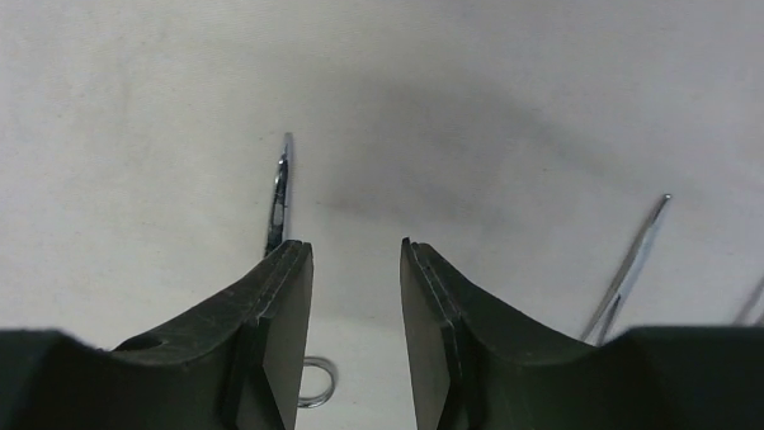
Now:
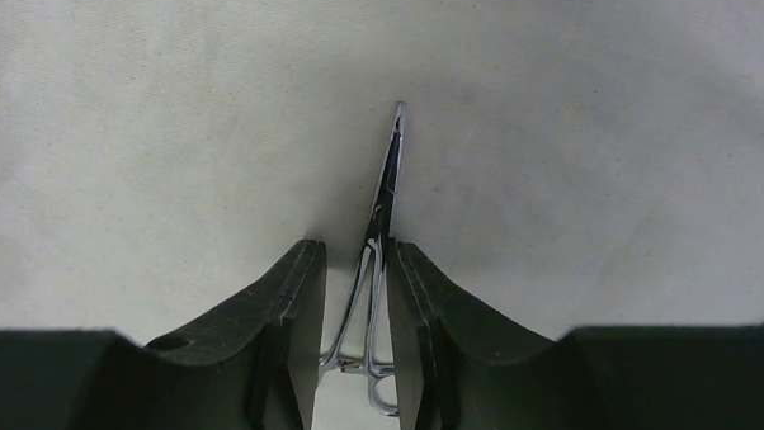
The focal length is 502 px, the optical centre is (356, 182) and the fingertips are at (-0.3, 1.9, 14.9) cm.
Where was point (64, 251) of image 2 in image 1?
[0, 264]
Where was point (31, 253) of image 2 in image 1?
out of view
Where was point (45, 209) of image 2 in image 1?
out of view
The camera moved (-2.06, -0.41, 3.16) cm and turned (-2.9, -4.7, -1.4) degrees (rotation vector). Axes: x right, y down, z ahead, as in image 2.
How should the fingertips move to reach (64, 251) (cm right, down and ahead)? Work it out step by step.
Same point in image 1: (0, 264)
Lens distortion: small
Corrected for the turn = (0, 264) rotated by (2.9, 4.7, 1.4) degrees = (59, 227)
Disparity in y = 227 − 251 = -24 px
Pixels from centre = 227 − 182 = 45 px
Depth = (focal length × move down − pixels from centre × move ahead) ÷ disparity = (502 × (-0.41) − 45 × 3.16) ÷ (-24) = (-205.82 − 142.2) ÷ (-24) = -348.02 ÷ (-24) = 14.5 cm
Right of the camera ≈ -8.6 cm
Down from the camera ≈ 2.0 cm
Offset = (right, down, depth) − fingertips = (-8.6, 2.0, 14.5) − (-0.3, 1.9, 14.9) = (-8.3, 0.1, -0.4) cm
Between the fingers? no
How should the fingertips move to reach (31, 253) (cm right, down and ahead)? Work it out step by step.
Same point in image 1: out of view, so can't triangulate
Depth by eye ≈ 15.0 cm
Right of the camera ≈ -9.9 cm
Down from the camera ≈ 2.1 cm
Offset = (right, down, depth) − fingertips = (-9.9, 2.1, 15.0) − (-0.3, 1.9, 14.9) = (-9.6, 0.2, 0.1) cm
Between the fingers? no
